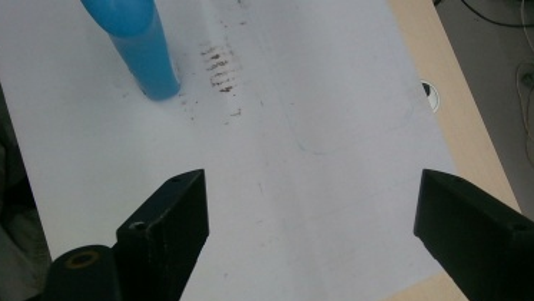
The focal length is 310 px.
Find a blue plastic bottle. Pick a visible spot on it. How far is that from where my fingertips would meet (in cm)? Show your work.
Where the fingertips would meet: at (307, 189), depth ≈ 11.2 cm
Blue plastic bottle: at (128, 19), depth ≈ 22.7 cm
Ahead = object depth - fingertip depth = 22.7 - 11.2 = 11.5 cm
Right of the fingertips ≈ -12.2 cm
Down from the fingertips ≈ -11.8 cm
Total distance = √(ahead² + right² + down²) = √(11.5² + (-12.2)² + (-11.8)²) = 20.5 cm
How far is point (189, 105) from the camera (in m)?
0.380
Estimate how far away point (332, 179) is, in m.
0.397
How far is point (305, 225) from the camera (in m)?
0.383
